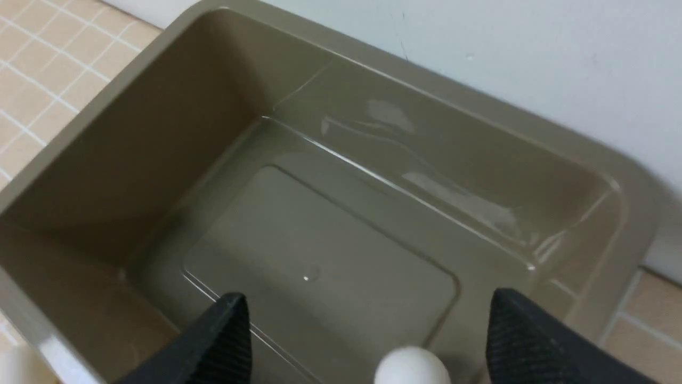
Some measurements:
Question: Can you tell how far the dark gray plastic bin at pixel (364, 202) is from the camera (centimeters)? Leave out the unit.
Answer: 33.6

